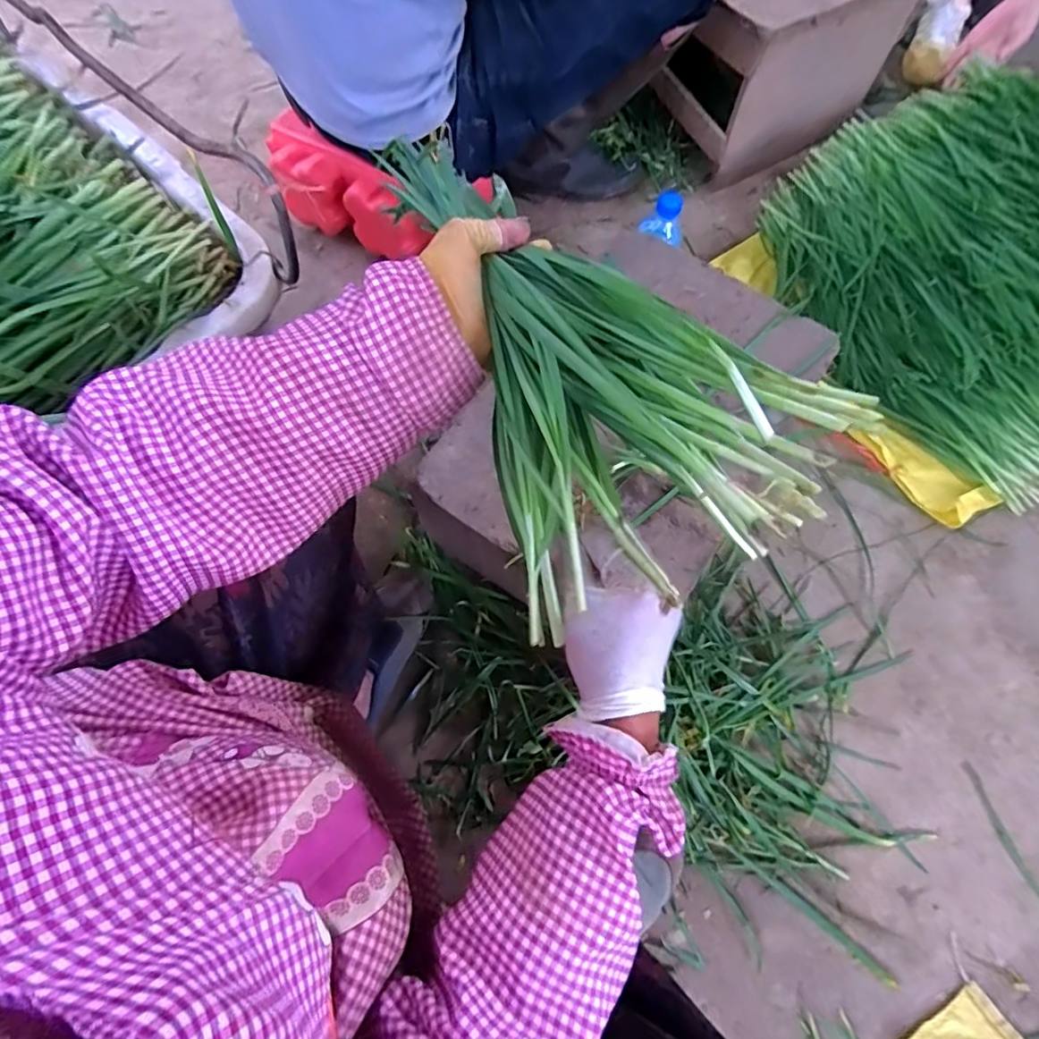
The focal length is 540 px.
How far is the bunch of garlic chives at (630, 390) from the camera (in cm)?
32.0
